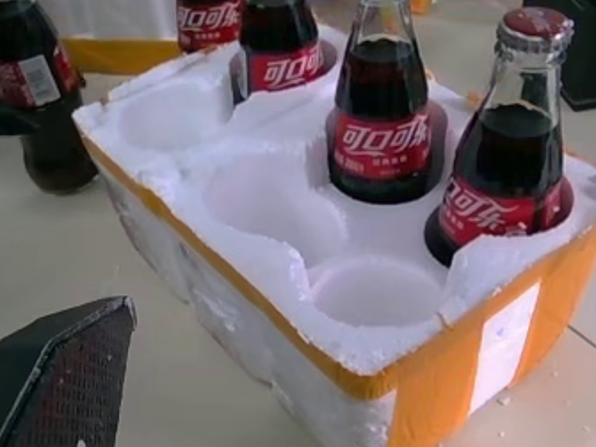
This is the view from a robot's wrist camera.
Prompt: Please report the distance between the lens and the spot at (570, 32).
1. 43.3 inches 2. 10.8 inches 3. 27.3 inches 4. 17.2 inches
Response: 2.

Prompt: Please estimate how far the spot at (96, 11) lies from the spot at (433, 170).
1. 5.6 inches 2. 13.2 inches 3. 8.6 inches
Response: 2.

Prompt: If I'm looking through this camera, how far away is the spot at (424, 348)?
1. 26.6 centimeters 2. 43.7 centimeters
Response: 1.

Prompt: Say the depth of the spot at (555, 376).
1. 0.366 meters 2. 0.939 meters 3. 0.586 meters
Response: 1.

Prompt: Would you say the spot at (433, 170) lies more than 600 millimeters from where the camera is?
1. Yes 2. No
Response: 2.

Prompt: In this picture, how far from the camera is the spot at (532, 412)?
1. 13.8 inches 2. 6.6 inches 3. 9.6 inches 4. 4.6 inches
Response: 1.

